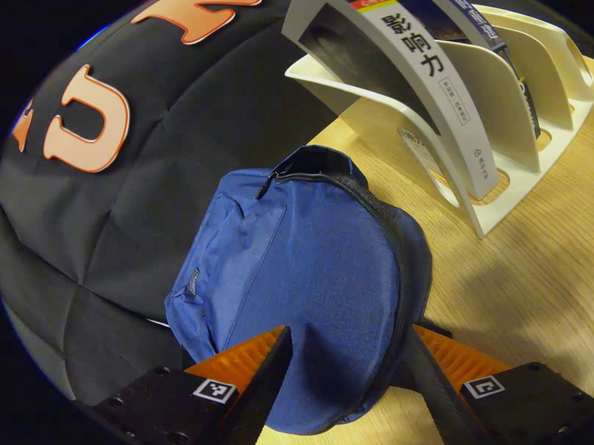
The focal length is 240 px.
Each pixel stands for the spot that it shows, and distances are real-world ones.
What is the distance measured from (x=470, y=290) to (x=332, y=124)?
0.481 m

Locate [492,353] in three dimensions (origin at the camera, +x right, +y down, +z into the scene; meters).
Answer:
(0.137, 0.109, 0.098)

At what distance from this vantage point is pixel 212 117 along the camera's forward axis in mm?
422

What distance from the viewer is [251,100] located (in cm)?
42.0

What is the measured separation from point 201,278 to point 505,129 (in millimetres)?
405

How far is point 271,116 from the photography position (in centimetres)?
45.9

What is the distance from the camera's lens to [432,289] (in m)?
0.163

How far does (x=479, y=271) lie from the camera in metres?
0.142

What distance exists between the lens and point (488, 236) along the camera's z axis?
0.489 feet

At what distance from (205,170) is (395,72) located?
47.7 cm

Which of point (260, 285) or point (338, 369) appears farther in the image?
point (260, 285)

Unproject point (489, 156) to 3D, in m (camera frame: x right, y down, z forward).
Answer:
(0.148, -0.064, 0.132)

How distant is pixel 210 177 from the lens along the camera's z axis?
51.7 centimetres

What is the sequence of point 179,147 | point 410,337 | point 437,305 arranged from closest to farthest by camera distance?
point 410,337 → point 437,305 → point 179,147

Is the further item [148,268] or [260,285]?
[148,268]

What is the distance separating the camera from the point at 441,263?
6.66 inches

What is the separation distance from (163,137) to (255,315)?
0.452m

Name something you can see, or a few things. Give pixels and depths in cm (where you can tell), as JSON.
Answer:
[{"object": "wooden table", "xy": [575, 274]}, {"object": "white bookshelf", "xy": [516, 113], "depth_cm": 9.5}, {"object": "zipper", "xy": [377, 216], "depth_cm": 15.2}]
